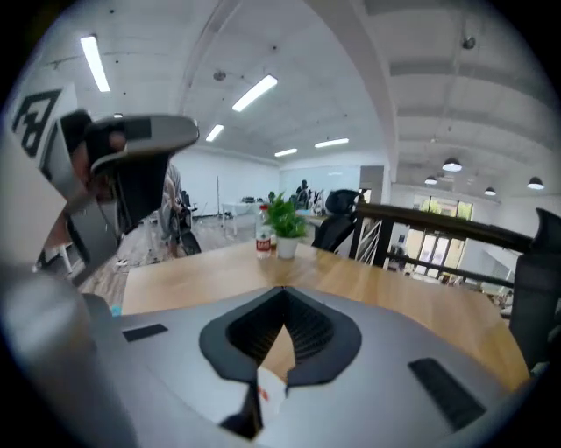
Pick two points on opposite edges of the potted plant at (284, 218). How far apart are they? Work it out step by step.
Physical size ≈ 24.8 cm
Opposite edges: (278, 197), (295, 250)
Size in pixels = √((295 − 278)² + (250 − 197)²) = 56 px
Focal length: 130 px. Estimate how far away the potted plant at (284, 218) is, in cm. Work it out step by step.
Distance = focal length × physical size ÷ size in pixels = 130 × 24.8 ÷ 56 = 57.6 cm
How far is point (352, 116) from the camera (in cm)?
331.1
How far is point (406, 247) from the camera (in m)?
6.10
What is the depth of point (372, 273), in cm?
47.3
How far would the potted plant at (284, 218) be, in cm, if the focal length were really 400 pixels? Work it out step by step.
Distance = focal length × physical size ÷ size in pixels = 400 × 24.8 ÷ 56 = 177.1 cm
